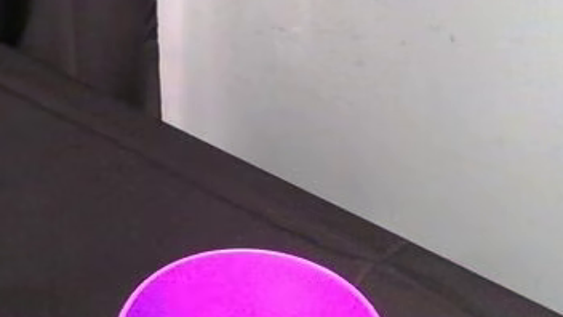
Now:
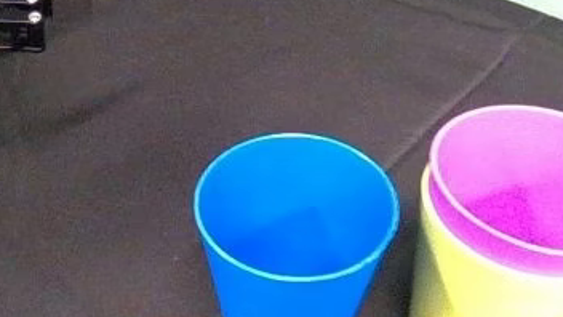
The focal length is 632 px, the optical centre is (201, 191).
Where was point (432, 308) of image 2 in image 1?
out of view
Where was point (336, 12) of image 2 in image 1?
[203, 229]
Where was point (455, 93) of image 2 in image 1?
out of view
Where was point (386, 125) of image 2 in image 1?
out of view
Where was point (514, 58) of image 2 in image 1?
[366, 289]
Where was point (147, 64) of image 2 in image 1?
out of view
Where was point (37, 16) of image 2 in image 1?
out of view
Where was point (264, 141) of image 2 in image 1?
out of view
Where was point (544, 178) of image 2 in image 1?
out of view
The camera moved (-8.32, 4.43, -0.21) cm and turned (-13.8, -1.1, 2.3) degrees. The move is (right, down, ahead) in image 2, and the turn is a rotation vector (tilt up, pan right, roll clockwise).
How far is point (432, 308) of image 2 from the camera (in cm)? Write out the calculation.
Match in image 1: out of view, so can't triangulate
Depth by eye ≈ 21.7 cm
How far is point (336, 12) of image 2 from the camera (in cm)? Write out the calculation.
Match in image 1: (203, 229)
Lens distortion: small
With the camera's turn undone = (203, 229) rotated by (13.8, 1.1, -2.3) degrees = (214, 75)
Shift in x = 214 - 336 = -122 px
Pixels from centre = 214 - 201 = 13 px
Depth = (focal length * move right - pixels from centre * move ahead) / shift = (632 * (-8.32) - 13 * (-0.21)) / (-122) = (-5258.24 - (-2.73)) / (-122) = -5255.51 / (-122) = 43.1 cm
